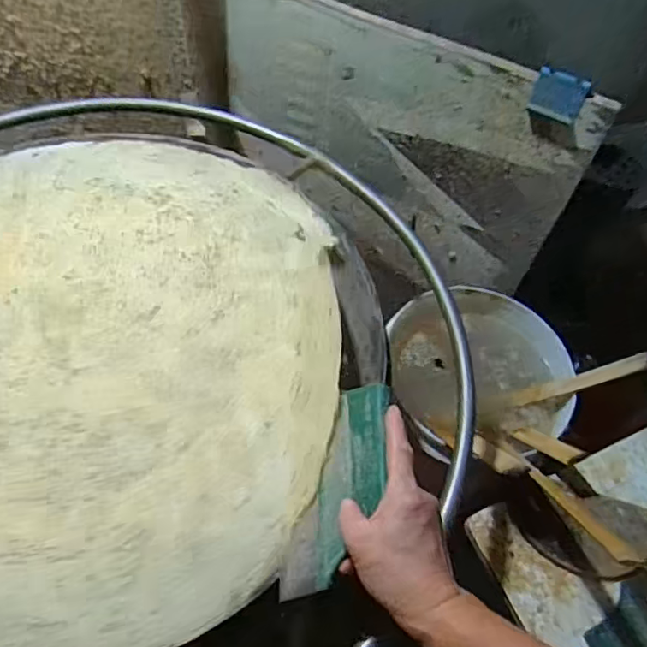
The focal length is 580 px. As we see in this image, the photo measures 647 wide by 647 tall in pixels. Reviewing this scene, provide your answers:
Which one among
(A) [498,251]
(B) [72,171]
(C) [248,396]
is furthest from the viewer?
(A) [498,251]

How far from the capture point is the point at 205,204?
2.396ft

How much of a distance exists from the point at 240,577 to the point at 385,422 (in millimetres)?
182

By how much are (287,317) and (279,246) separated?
105mm

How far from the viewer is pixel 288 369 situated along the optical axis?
600mm

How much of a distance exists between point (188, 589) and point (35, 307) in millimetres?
342

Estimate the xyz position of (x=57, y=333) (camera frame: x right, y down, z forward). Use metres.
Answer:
(-0.280, 0.010, 0.609)

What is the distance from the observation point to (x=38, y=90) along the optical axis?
0.91 meters

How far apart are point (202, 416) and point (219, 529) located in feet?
0.37

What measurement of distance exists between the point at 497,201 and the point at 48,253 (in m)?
0.67

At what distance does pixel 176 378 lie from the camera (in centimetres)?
59.2

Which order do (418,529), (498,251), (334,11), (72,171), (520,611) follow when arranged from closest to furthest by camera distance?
(418,529)
(520,611)
(72,171)
(334,11)
(498,251)

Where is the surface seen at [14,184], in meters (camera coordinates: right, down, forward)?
(-0.391, -0.176, 0.732)

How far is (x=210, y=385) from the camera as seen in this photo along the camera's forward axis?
591 millimetres

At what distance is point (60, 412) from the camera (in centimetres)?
56.4

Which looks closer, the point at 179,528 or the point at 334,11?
the point at 179,528

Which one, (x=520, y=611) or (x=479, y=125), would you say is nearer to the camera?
(x=520, y=611)

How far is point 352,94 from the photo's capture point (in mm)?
930

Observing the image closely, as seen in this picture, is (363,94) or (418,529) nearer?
(418,529)

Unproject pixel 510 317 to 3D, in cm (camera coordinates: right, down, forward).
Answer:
(29.4, -0.9, 90.8)

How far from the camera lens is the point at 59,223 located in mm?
696

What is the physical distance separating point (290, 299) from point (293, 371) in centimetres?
9.5

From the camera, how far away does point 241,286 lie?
666 millimetres
